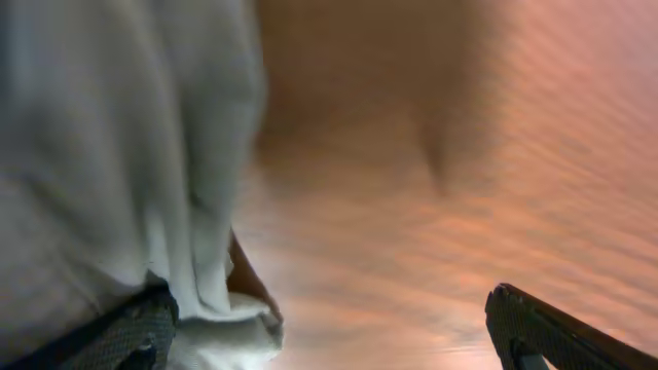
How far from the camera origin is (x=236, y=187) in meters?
0.096

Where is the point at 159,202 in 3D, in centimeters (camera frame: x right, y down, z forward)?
(-4.5, 0.4, 8.8)

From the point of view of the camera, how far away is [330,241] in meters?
0.113

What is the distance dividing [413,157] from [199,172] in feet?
0.224

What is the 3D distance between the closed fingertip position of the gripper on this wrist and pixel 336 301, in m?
0.029

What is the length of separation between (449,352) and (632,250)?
125 millimetres

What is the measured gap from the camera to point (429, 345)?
14.9 cm

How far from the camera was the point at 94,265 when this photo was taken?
0.086 meters

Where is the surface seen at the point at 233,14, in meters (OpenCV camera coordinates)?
(-0.024, -0.041, 0.080)

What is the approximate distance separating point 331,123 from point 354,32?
1.03 inches

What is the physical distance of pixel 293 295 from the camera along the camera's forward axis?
11.5cm

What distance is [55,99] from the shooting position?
0.072m

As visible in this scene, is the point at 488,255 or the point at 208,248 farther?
the point at 488,255

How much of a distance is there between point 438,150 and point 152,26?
9.2 cm

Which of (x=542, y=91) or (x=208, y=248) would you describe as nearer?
(x=208, y=248)

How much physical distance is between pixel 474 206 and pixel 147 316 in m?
0.116

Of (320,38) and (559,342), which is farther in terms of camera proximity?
(320,38)

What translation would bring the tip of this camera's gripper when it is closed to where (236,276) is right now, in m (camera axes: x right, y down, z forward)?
(-0.029, -0.005, 0.010)

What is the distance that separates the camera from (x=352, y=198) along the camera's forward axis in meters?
0.111

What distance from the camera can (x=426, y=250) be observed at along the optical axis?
0.130 metres

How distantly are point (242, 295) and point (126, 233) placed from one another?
0.039m

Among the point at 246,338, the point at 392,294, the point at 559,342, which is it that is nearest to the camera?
the point at 559,342

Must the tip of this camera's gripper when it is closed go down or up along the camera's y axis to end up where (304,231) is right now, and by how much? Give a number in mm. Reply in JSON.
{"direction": "up", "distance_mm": 19}

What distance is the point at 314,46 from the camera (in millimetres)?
91

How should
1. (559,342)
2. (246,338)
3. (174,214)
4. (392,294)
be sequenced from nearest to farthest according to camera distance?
(559,342), (174,214), (246,338), (392,294)

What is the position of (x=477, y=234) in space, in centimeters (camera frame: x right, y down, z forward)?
(6.0, 2.0, 13.7)

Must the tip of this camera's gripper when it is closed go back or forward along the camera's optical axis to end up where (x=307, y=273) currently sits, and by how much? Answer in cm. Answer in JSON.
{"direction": "forward", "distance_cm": 1.9}
